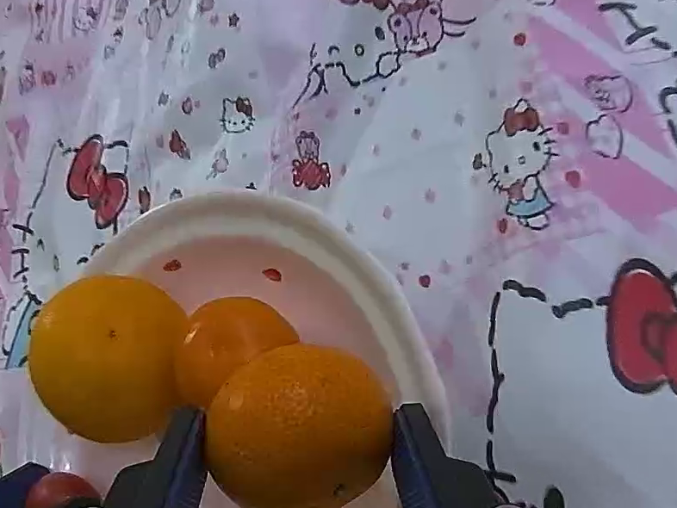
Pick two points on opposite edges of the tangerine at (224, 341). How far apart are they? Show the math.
Physical size ≈ 4.0 cm
Opposite edges: (175, 378), (271, 307)
Apparent size = √((271 - 175)² + (378 - 307)²) = 119 px
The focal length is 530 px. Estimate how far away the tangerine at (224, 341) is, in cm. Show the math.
Distance from the camera = focal length · physical size / apparent size = 530 · 4.0 / 119 = 17.8 cm
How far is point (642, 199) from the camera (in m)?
0.117
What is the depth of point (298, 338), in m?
0.174
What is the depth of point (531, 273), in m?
0.131
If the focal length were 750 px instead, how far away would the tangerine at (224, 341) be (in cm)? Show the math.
Distance from the camera = focal length · physical size / apparent size = 750 · 4.0 / 119 = 25.2 cm
